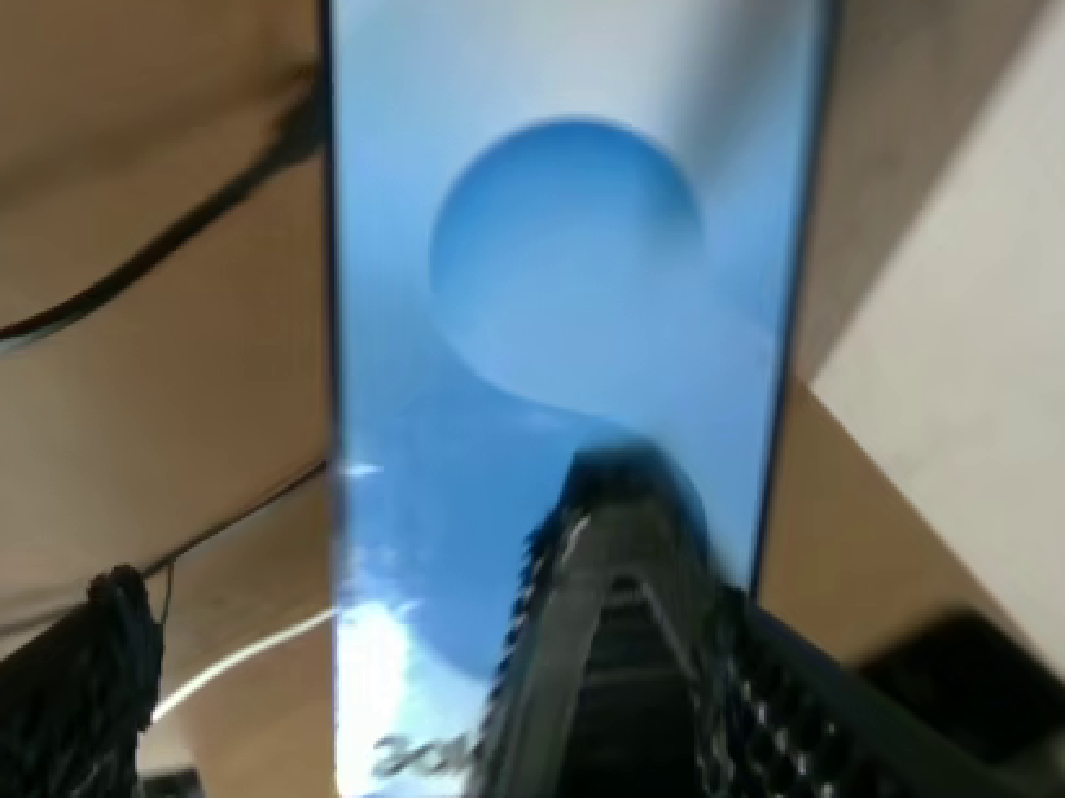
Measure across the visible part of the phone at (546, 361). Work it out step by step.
Actual span ≈ 7.2 cm
Edges: (335, 361), (783, 361)
Span in the image = 783 - 335 = 448 px
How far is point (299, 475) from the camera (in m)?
0.401
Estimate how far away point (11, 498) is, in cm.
28.7
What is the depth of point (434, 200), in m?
0.125
